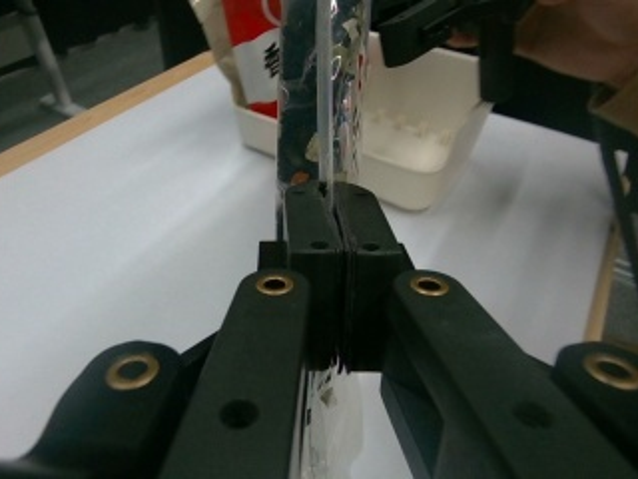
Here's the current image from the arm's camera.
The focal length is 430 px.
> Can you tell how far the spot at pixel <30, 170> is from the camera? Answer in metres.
~0.417 m
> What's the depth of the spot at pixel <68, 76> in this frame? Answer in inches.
~78.8 in
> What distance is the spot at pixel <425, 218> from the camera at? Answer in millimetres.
~391 mm
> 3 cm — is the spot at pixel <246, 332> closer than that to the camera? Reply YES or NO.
NO
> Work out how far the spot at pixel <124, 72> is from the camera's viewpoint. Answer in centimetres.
~204.4 cm
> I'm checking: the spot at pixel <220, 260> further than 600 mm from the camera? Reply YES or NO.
NO
